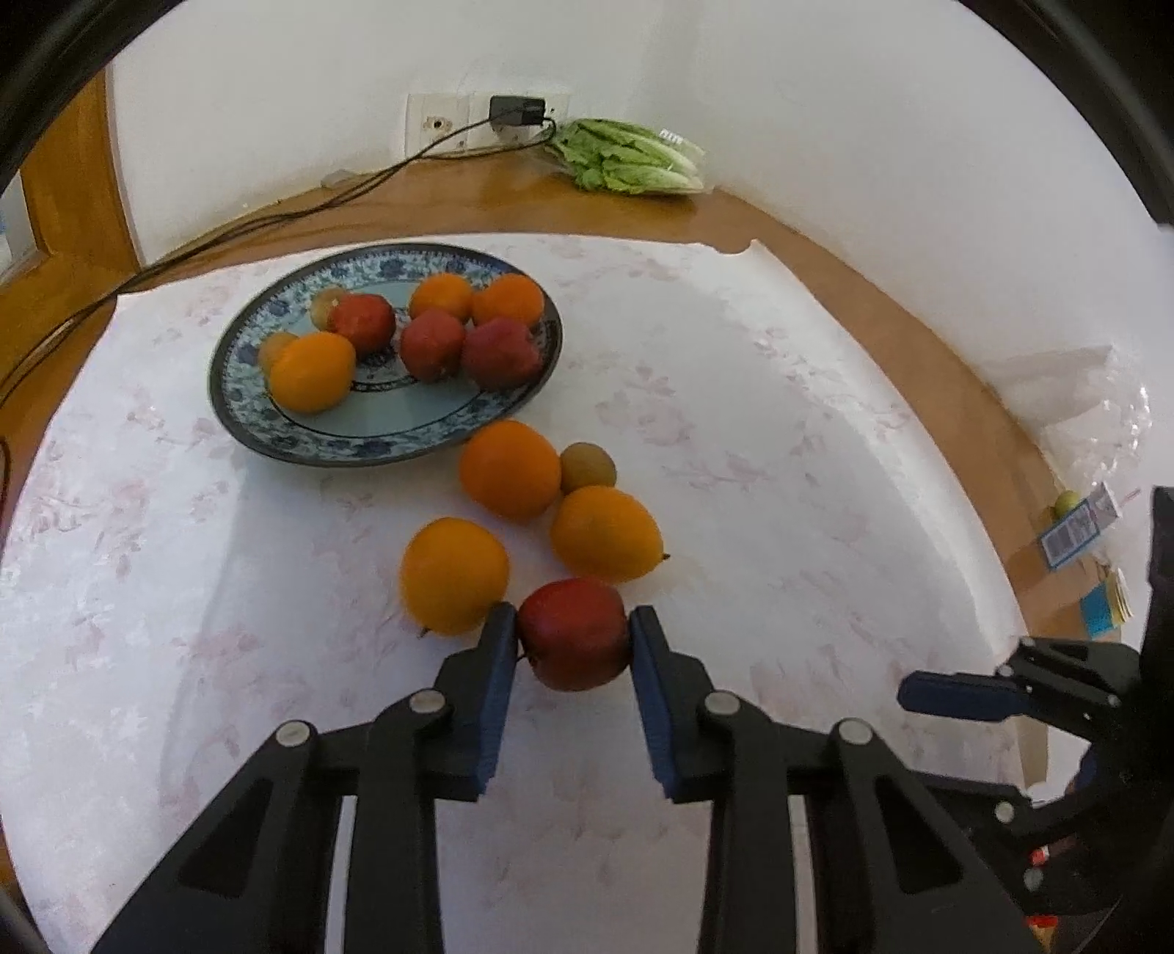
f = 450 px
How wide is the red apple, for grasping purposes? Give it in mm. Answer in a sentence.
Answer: To grasp the red apple, the gripper must open about 28 millimeters.
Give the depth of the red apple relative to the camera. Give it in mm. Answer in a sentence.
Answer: From the lens, the red apple is about 109 millimeters away.
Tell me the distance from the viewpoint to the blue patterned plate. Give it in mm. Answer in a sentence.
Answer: The distance between the lens and the blue patterned plate is 150 millimeters.
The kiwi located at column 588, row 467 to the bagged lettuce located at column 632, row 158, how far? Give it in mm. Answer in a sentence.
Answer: The segment joining the kiwi and the bagged lettuce has a length of 453 millimeters.
